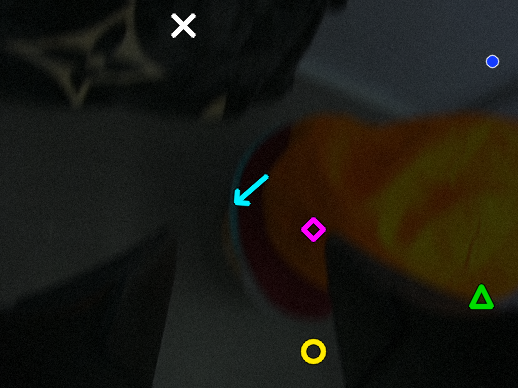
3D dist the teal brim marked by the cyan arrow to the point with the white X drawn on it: 18.7 centimeters
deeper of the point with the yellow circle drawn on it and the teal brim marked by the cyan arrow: the point with the yellow circle drawn on it
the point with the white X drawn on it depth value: 34.2 centimeters
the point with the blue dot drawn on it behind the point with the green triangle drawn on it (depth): 50.0 centimeters
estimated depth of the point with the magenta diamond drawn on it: 27.7 centimeters
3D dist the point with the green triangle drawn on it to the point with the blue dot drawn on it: 70.0 centimeters
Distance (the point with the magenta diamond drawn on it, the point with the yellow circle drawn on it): 31.7 centimeters
